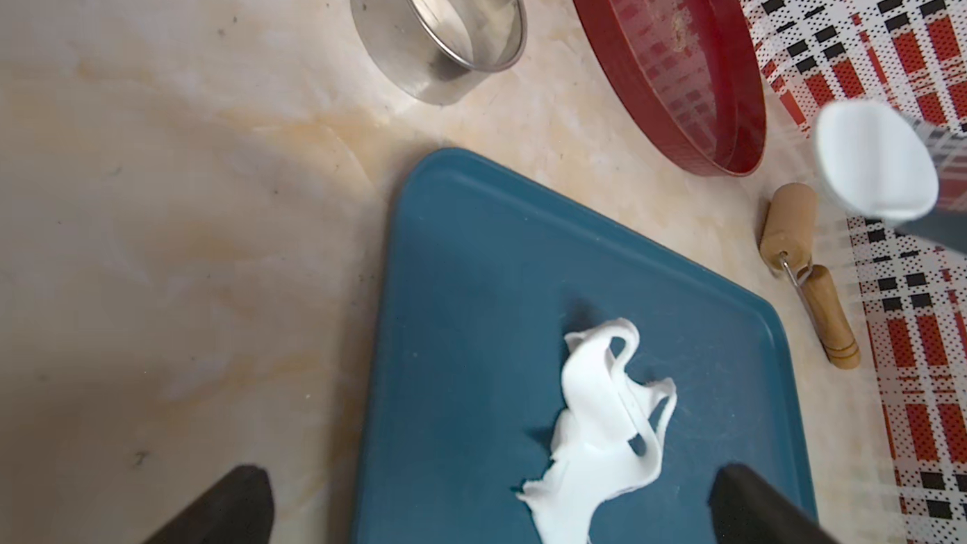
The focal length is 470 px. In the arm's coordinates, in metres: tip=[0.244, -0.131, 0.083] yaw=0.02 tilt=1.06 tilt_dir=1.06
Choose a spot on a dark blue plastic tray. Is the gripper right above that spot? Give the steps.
Dark blue plastic tray: at (508, 266)
Spot straight below the gripper: (332, 471)
Gap right in the picture ≈ 0.071 m
Gap up in the picture ≈ 0.075 m
Picture right, in the arm's axes = (cos(yaw), sin(yaw)) = (cos(0.02), sin(0.02)) = (1.000, 0.020)
Picture up, in the arm's axes = (-sin(yaw), cos(yaw)) = (-0.020, 1.000)
Move = gap right * picture right + gap up * picture up = 0.071 * (1.000, 0.020) + 0.075 * (-0.020, 1.000) = (0.069, 0.076) m
Target = tip + move = (0.244, -0.131) + (0.069, 0.076) = (0.313, -0.055) m
Distance to move = sqrt(0.069^2 + 0.076^2) = 0.103 m
Lined up (within 0.02 m)? 0.103 >= 0.02, so no
